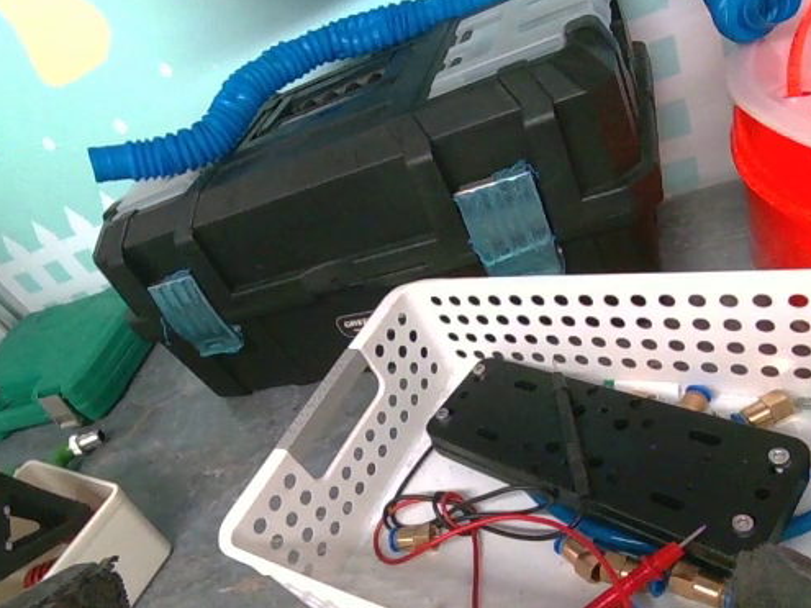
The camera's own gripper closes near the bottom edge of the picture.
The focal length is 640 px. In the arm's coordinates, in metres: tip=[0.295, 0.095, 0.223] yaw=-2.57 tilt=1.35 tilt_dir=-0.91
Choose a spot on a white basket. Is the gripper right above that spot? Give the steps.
White basket: pixel (746, 335)
Going straight down, the gripper lands: below the picture
Offset right in the picture ≈ 0.109 m
Offset up in the picture ≈ 0.205 m
Picture right, in the arm's axes = (cos(yaw), sin(yaw)) = (cos(-2.57), sin(-2.57)) = (-0.841, -0.541)
Picture up, in the arm's axes = (-sin(yaw), cos(yaw)) = (0.541, -0.841)
Move = offset right × picture right + offset up × picture up = 0.109 × (-0.841, -0.541) + 0.205 × (0.541, -0.841) = (0.019, -0.231) m
Target = tip + move = (0.295, 0.095) + (0.019, -0.231) = (0.314, -0.136) m
Length of the move = √(0.019² + (-0.231)²) = 0.232 m
Lined up (within 0.02 m)? 0.232 ≥ 0.02, so no
